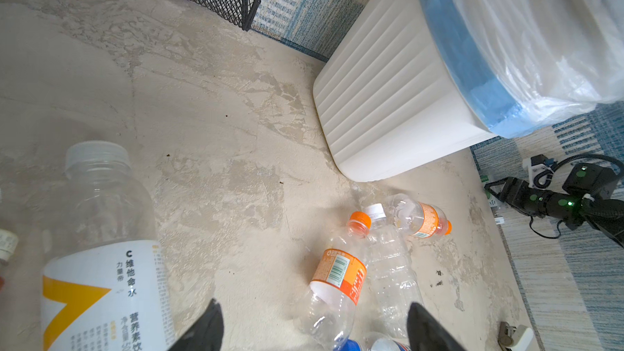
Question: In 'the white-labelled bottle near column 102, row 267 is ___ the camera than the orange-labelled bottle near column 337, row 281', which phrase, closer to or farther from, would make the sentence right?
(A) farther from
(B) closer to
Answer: (B) closer to

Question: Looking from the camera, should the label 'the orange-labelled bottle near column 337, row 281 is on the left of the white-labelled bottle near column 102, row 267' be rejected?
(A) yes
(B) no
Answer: (A) yes

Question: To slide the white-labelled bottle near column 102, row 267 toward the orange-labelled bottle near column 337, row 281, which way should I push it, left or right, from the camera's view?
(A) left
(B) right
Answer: (B) right

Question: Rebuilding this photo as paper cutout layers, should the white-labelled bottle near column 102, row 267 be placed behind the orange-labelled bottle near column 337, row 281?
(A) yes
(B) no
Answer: (B) no

